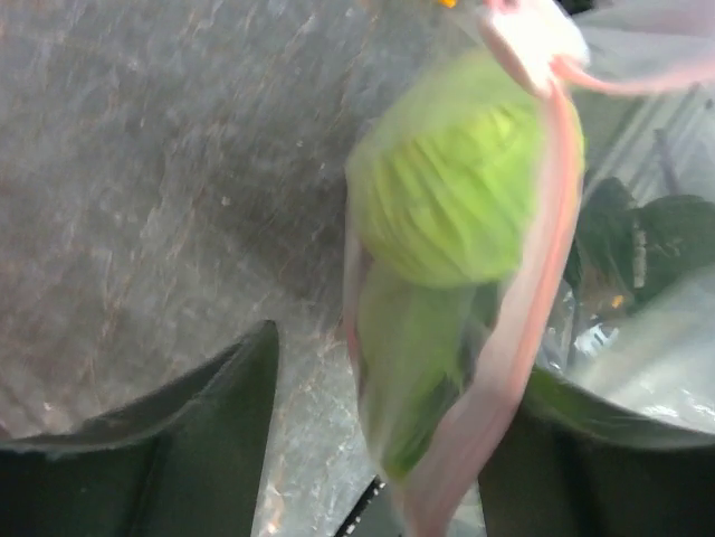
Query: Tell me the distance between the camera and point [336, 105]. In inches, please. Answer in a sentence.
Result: The camera is 15.2in from point [336, 105].
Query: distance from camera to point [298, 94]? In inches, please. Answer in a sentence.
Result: Its depth is about 14.7in.
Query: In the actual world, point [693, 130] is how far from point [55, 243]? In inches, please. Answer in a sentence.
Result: I'd say 25.2in.
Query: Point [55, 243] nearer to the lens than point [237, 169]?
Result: Yep
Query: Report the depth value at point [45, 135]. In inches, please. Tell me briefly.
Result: Roughly 12.1in.
